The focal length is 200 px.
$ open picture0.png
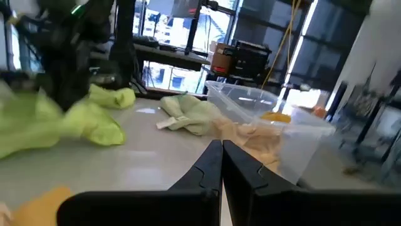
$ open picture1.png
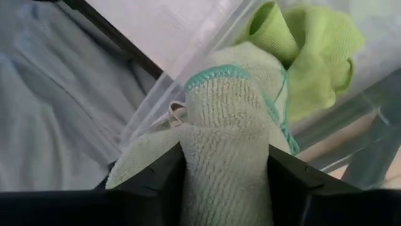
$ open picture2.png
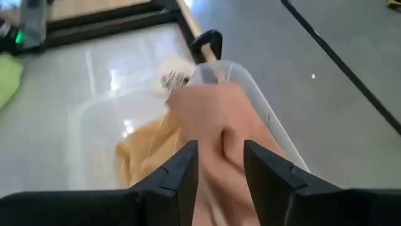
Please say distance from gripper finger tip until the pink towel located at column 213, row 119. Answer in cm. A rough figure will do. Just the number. 9
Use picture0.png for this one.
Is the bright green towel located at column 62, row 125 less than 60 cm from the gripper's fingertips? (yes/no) Yes
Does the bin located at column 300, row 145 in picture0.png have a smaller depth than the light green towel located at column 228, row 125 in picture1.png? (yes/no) No
